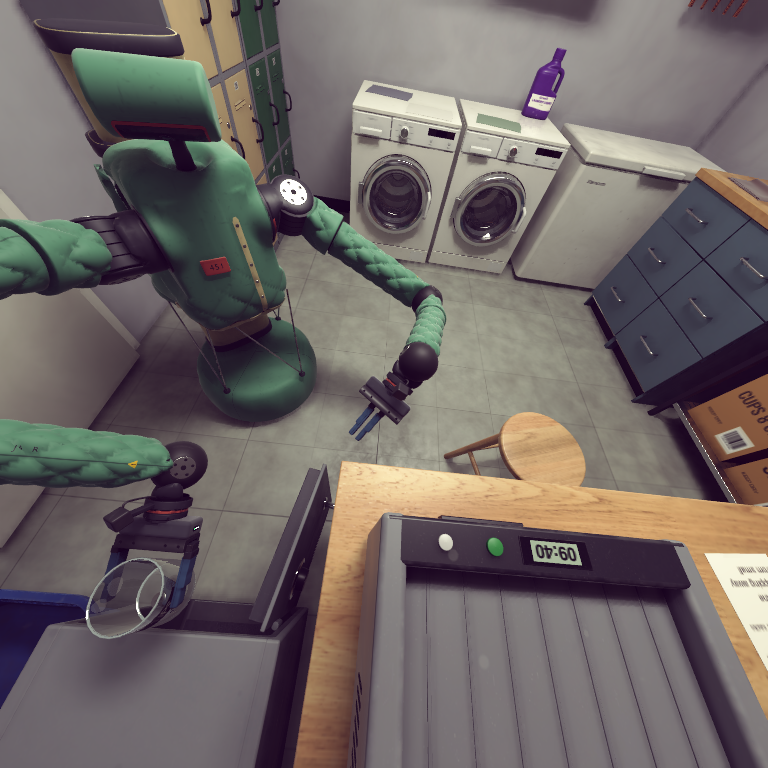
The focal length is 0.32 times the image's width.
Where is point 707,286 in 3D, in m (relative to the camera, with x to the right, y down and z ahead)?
(1.584, -0.477, 1.372)

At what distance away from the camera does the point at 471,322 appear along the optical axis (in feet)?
6.299

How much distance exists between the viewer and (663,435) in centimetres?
159.6

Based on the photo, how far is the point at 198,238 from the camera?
2.346ft

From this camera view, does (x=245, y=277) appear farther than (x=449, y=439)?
No

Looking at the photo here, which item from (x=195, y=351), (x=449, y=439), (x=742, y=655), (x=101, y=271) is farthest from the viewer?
(x=195, y=351)

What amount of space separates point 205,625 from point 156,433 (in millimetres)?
792

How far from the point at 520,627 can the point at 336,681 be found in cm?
27.8

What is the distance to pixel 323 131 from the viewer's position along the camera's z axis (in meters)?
2.065

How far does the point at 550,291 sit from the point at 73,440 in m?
2.685

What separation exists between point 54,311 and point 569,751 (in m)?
1.697

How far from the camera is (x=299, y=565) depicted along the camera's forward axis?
769mm

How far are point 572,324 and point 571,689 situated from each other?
2258mm

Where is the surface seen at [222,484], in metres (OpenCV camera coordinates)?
(-0.676, 0.421, 1.173)

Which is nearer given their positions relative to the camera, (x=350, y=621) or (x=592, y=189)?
(x=350, y=621)

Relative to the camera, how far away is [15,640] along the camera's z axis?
0.859m

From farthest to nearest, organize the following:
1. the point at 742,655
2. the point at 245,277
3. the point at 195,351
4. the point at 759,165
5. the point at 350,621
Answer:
the point at 759,165, the point at 195,351, the point at 245,277, the point at 742,655, the point at 350,621

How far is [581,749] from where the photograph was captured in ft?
0.825

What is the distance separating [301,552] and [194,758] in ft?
1.136

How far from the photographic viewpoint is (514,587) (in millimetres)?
313

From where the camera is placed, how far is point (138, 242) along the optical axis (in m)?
0.643

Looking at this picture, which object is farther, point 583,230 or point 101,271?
point 583,230

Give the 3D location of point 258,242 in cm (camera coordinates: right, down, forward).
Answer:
(-36.9, -41.6, 82.3)
